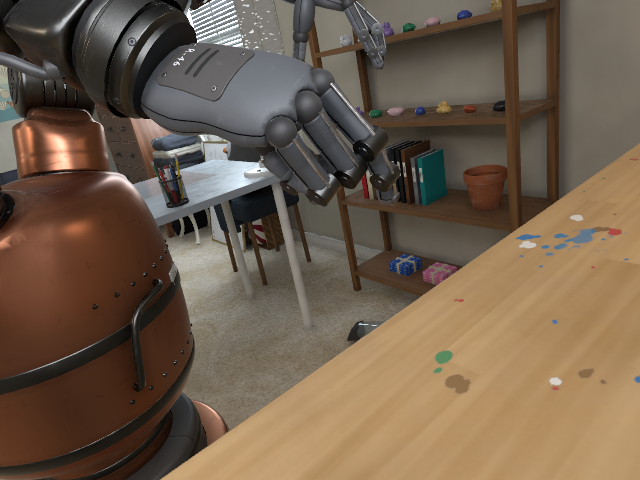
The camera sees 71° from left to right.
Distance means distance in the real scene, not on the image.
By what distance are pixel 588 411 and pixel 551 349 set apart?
2.82 inches

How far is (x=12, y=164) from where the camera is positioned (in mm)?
3805

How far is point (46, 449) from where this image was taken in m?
0.58

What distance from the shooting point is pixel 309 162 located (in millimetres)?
208

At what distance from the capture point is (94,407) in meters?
0.59

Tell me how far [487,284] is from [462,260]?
5.538 ft

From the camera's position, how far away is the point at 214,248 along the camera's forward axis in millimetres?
3341

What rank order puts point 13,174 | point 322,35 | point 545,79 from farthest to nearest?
point 13,174 → point 322,35 → point 545,79

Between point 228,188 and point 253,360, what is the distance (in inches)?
29.75

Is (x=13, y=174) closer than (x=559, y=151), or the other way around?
(x=559, y=151)

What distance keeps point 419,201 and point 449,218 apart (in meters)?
0.21

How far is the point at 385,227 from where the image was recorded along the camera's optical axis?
2.37 metres

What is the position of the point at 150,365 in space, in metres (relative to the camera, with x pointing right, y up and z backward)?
(-0.242, -0.179, -0.639)

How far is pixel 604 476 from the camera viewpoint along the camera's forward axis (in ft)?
0.88

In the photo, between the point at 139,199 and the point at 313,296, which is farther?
the point at 313,296

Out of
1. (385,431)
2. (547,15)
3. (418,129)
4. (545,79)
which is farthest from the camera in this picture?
(418,129)

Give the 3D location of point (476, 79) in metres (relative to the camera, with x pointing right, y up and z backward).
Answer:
(0.603, 0.618, -1.724)

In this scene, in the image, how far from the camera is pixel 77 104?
0.73 metres

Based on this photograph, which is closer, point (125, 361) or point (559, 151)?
point (125, 361)

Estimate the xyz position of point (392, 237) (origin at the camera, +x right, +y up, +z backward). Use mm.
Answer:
(392, 14, -2421)

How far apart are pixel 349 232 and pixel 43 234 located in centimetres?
174.1

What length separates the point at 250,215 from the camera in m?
2.43

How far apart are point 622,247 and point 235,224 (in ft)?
7.25
